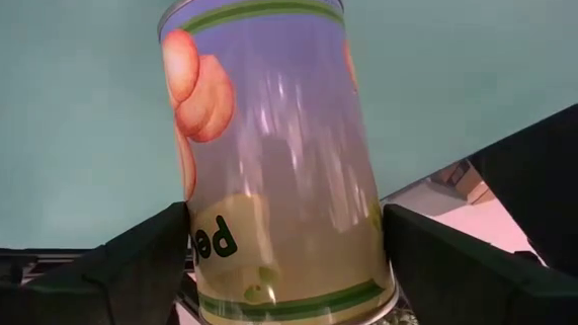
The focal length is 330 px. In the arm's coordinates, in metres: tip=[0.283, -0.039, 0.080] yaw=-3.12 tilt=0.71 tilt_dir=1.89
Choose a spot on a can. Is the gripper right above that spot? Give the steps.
Can: at (296, 277)
Going straight down, the gripper lands at: (234, 49)
Gap right in the image: about -0.006 m (as if seen from straight overhead; perspective puts the point's pixel right of the landing spot)
Gap up in the image: about 0.018 m (as if seen from straight overhead; perspective puts the point's pixel below the landing spot)
Image right, in the arm's axes = (cos(yaw), sin(yaw)) = (cos(-3.12), sin(-3.12)) = (-1.000, -0.022)
Image up, in the arm's axes = (-sin(yaw), cos(yaw)) = (0.022, -1.000)
Move = gap right * image right + gap up * image up = -0.006 * (-1.000, -0.022) + 0.018 * (0.022, -1.000) = (0.006, -0.018) m
Target = tip + move = (0.283, -0.039) + (0.006, -0.018) = (0.289, -0.057) m
Distance to move = sqrt(0.006^2 + (-0.018)^2) = 0.019 m
Lined up (within 0.02 m)? 0.019 < 0.02, so yes
